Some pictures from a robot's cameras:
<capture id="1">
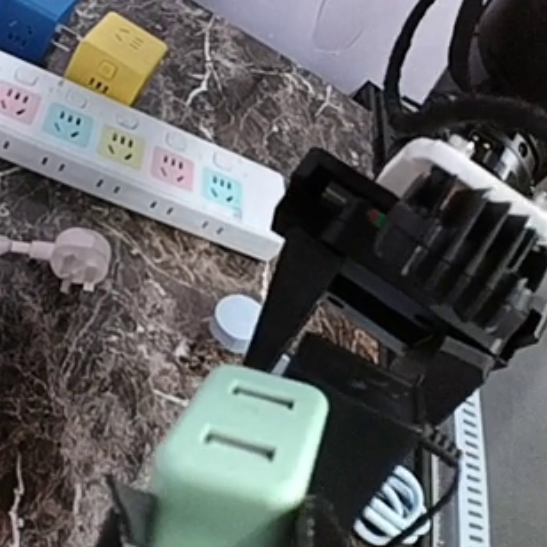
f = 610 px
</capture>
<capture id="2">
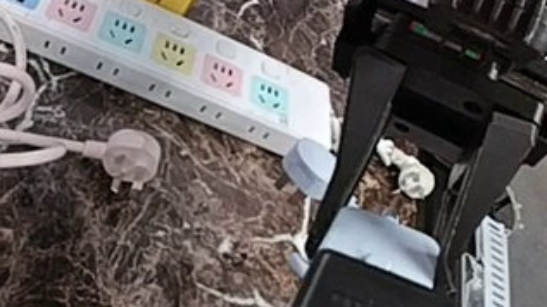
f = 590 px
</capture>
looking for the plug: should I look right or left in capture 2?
left
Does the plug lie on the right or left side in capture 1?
left
